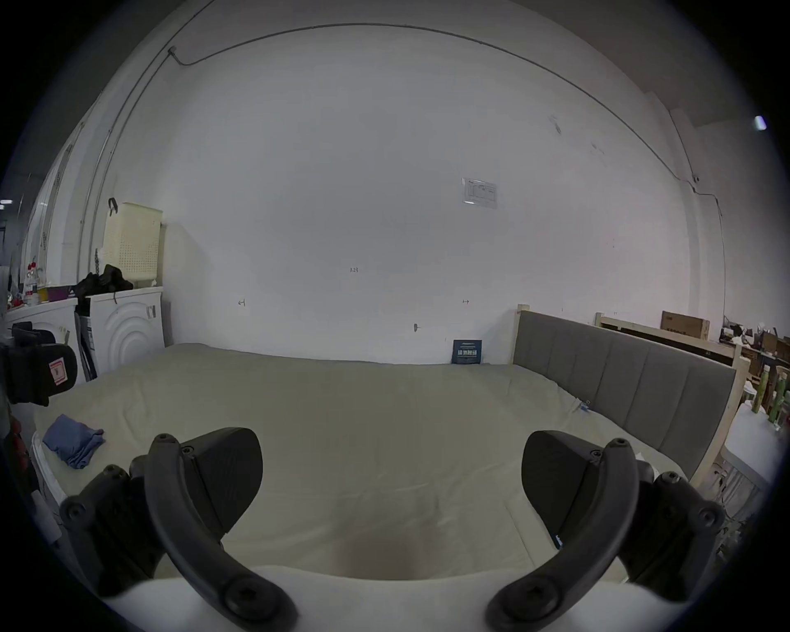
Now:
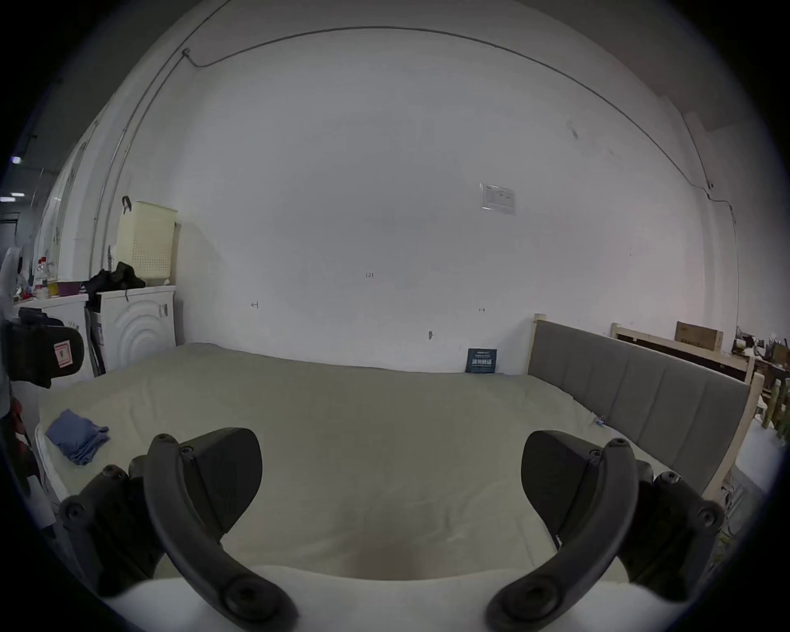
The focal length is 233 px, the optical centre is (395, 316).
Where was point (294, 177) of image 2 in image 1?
[279, 175]
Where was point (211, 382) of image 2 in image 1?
[202, 381]
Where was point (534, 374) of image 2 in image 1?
[519, 363]
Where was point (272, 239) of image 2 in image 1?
[258, 237]
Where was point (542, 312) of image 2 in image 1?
[526, 303]
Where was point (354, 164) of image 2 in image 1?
[338, 161]
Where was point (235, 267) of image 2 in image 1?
[221, 266]
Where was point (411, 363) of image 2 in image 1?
[398, 355]
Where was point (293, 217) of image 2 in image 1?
[279, 214]
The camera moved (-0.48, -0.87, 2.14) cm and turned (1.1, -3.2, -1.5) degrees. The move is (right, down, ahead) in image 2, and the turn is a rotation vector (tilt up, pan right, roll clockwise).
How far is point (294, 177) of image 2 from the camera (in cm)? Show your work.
In image 1: (279, 175)
Lens distortion: too large to triangulate
Depth by eye ≈ 108.3 cm
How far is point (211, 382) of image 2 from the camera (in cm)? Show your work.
In image 1: (202, 381)
Lens distortion: too large to triangulate
Depth by eye ≈ 71.0 cm
